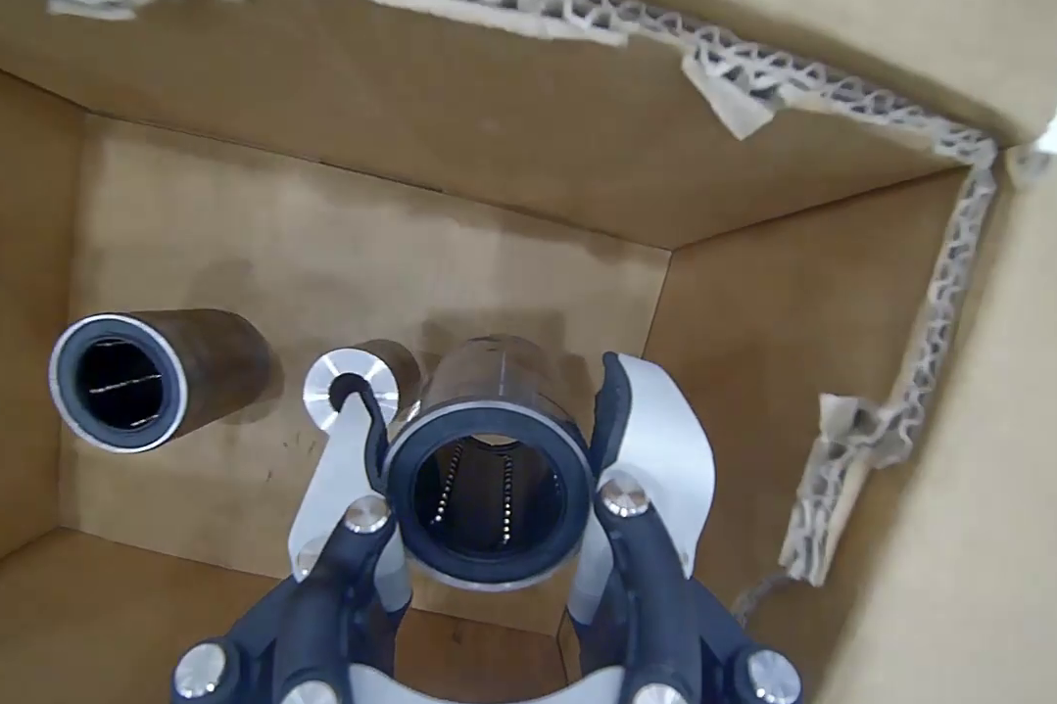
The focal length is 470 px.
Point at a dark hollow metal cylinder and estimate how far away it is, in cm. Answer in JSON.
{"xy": [132, 381], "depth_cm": 18.4}
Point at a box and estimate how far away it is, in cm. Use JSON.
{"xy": [332, 133], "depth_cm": 16.3}
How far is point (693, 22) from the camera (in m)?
0.071
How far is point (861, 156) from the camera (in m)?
0.085
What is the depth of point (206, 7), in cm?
8.8
